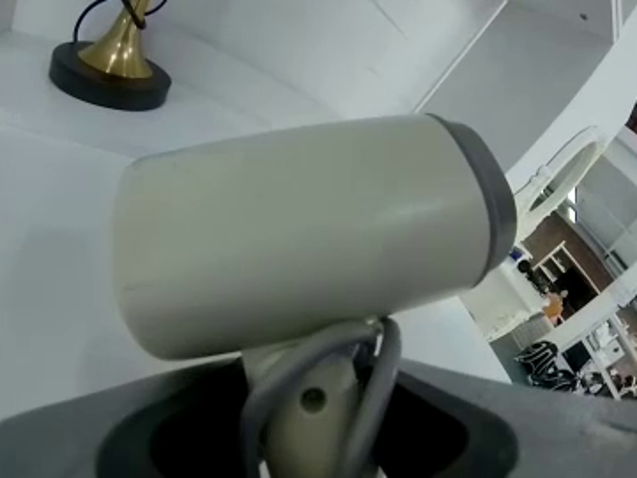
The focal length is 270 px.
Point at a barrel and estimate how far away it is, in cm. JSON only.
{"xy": [301, 236], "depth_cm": 6.4}
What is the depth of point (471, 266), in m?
0.072
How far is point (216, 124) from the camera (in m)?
0.308
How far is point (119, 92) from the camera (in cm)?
20.4
